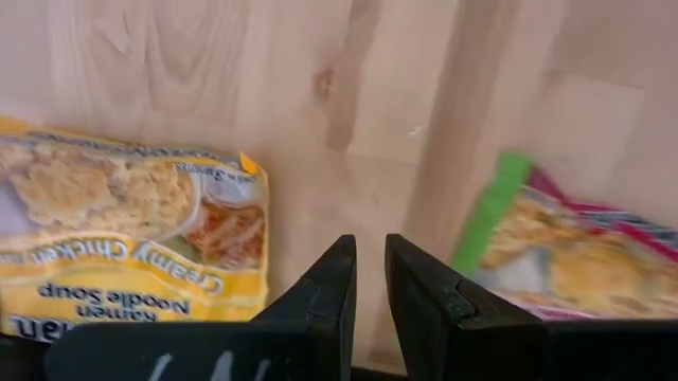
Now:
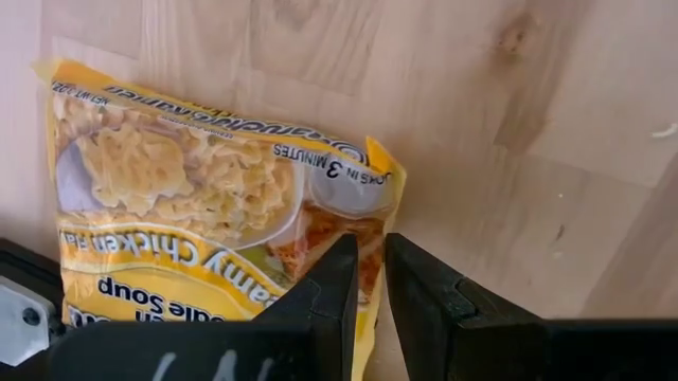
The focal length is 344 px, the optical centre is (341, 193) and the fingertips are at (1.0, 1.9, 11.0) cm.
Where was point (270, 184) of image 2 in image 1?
[177, 191]
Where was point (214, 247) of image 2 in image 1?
[139, 241]
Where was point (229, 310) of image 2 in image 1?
[157, 288]
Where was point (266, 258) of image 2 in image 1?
[180, 243]
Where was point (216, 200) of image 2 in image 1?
[137, 207]
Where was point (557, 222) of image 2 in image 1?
[372, 192]
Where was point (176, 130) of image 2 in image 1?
[99, 161]
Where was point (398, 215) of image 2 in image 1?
[270, 202]
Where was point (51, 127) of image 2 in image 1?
out of view
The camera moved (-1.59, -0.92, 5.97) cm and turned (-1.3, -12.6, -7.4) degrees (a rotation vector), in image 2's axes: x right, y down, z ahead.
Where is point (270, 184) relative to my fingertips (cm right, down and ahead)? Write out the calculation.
In image 1: (177, 191)
Lens distortion: small, but the parallax is too slight for a reliable depth
Depth ≈ 10.5 cm
Right of the camera = (x − centre x) × depth / focal length = (270 − 341) × 10.5 / 344 = -2.2 cm
Down from the camera = (y − centre y) × depth / focal length = (184 − 193) × 10.5 / 344 = -0.3 cm
Offset = (right, down, depth) − fingertips = (-2.2, -0.3, 10.5) − (1.0, 1.9, 11.0) = (-3.2, -2.2, -0.5) cm
Would closing now pinch that exact spot? no
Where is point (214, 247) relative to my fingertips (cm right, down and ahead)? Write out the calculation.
In image 1: (139, 241)
Lens distortion: small
Corrected for the turn = (139, 241) rotated by (1.3, 12.6, 7.4) degrees = (227, 210)
Shift in y = 210 − 247 = -37 px
Pixels from centre = 210 − 193 = 17 px
Depth = (focal length × move down − pixels from centre × move ahead) / shift = (344 × (-0.92) − 17 × 5.97) / (-37) = (-316.48 − 101.49) / (-37) = -417.97 / (-37) = 11.3 cm
Right of the camera = (x − centre x) × depth / focal length = (214 − 341) × 11.3 / 344 = -4.2 cm
Down from the camera = (y − centre y) × depth / focal length = (247 − 193) × 11.3 / 344 = 1.8 cm
Offset = (right, down, depth) − fingertips = (-4.2, 1.8, 11.3) − (1.0, 1.9, 11.0) = (-5.2, -0.1, 0.3) cm
Would closing now pinch that exact spot? no
